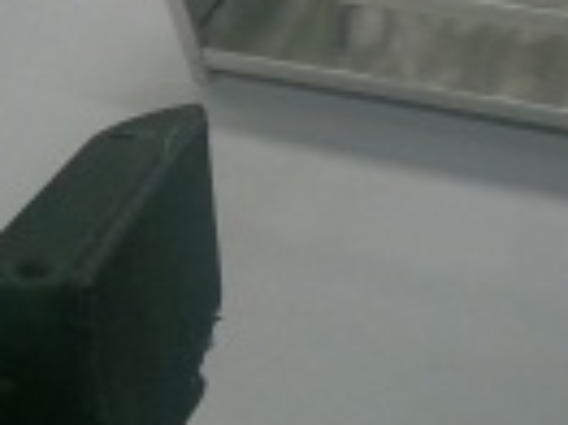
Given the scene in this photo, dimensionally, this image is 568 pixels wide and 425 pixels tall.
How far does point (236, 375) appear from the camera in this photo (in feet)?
0.69

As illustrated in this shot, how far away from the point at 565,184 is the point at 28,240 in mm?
175

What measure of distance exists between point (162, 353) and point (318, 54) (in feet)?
0.61

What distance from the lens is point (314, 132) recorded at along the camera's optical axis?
0.26 metres

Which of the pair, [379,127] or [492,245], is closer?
[492,245]

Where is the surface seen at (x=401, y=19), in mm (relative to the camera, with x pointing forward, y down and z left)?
(261, -54, -33)

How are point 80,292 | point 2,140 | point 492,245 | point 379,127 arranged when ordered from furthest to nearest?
1. point 2,140
2. point 379,127
3. point 492,245
4. point 80,292

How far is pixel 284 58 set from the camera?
0.868 ft

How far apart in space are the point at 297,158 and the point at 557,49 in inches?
2.96

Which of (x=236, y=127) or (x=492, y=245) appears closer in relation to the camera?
(x=492, y=245)

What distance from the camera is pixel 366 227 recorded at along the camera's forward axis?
0.23 meters

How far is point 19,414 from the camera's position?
7.6 centimetres

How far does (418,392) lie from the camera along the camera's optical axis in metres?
0.20

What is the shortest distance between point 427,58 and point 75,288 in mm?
193

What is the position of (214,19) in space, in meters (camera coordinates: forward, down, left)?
(0.278, -0.056, 0.019)

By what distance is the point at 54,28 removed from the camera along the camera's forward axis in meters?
0.31

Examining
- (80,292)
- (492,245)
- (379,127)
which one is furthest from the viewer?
(379,127)

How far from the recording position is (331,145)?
25.4cm

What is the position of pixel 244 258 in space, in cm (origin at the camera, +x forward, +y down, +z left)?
(23.4, 1.1, 0.8)

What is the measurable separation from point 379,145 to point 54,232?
0.582 feet

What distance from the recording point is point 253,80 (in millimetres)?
279
